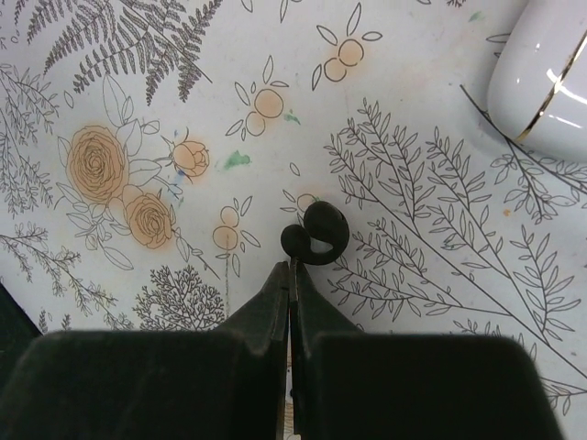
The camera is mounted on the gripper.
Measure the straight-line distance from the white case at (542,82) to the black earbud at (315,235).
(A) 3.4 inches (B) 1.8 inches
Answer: A
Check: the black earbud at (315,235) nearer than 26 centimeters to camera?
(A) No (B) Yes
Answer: B
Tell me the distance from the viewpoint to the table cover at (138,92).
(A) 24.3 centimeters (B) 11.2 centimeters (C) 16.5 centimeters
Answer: C
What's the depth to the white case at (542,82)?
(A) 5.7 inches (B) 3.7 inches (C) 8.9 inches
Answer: B
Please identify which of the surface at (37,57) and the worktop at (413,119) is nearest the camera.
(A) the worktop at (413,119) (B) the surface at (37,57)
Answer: A
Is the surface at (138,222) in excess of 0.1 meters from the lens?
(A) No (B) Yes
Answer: B
